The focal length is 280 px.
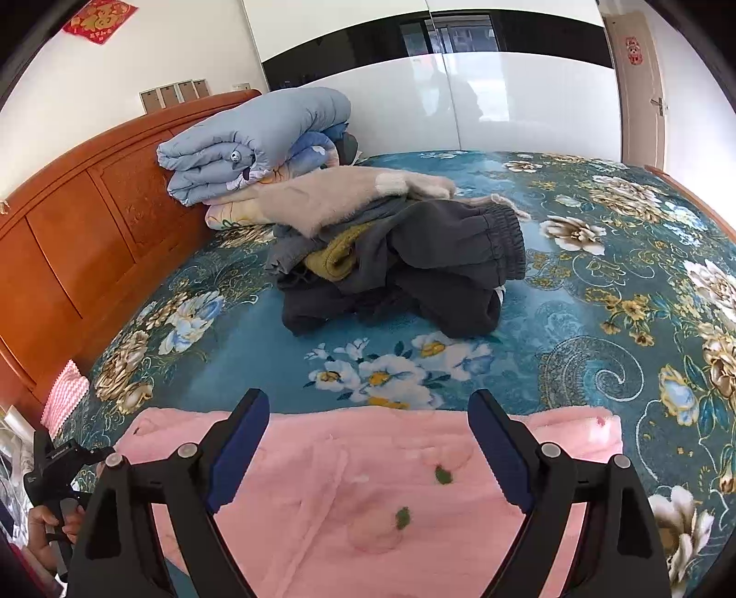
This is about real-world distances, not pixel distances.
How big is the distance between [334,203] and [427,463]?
0.301 metres

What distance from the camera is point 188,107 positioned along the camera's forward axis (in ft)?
2.470

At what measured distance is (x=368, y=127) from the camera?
1364 millimetres

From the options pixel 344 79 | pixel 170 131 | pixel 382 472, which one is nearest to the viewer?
pixel 382 472

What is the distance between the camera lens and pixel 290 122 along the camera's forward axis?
2.197ft

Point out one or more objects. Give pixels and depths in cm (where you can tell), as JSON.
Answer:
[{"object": "headboard", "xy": [78, 230]}, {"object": "folded quilts", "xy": [249, 143], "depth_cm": 58.9}, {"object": "bed", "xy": [575, 322], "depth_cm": 29.6}]

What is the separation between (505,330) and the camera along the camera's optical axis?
32.4cm

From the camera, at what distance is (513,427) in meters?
0.079

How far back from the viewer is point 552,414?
0.571 feet

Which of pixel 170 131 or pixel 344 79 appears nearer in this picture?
pixel 170 131

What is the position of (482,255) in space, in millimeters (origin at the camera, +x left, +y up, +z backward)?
(-137, 71, -308)

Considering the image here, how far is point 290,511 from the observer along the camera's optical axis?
0.202 meters

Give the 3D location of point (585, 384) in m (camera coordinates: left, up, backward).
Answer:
(-0.239, -0.075, -0.232)

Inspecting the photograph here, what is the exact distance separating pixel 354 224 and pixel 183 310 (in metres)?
0.501

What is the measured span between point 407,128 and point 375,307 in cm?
141.7

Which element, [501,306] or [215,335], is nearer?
[501,306]

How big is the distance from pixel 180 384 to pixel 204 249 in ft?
2.090

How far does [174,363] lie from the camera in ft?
1.465
